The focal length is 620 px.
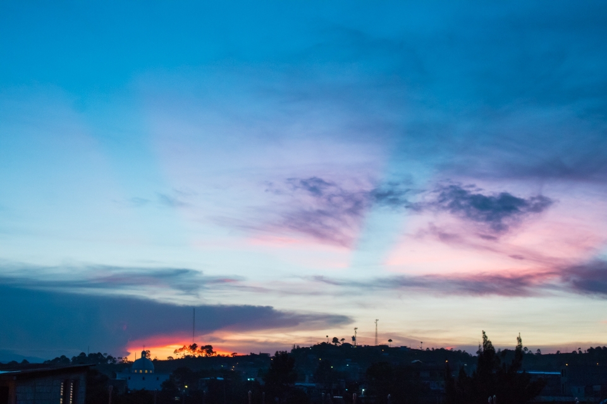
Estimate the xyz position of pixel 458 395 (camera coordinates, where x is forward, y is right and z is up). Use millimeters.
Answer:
(46156, 11429, -14328)

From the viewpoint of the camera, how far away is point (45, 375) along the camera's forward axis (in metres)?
28.8

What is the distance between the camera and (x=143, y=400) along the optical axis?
60.8 m

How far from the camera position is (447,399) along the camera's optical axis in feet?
153

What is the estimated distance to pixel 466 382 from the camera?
46.2 m

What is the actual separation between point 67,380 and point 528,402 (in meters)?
32.9

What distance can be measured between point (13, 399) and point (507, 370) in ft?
109

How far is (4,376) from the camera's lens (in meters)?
25.7

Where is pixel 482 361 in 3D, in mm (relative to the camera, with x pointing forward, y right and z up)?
(45750, 13136, -11699)

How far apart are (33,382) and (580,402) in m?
67.2

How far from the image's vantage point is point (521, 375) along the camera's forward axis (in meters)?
45.9

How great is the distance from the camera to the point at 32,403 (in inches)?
1081

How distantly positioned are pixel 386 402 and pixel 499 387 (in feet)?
105

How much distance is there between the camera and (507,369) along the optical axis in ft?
149

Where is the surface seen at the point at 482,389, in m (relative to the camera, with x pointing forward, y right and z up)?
(45.06, 12.94, -13.58)

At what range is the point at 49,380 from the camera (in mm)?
29203
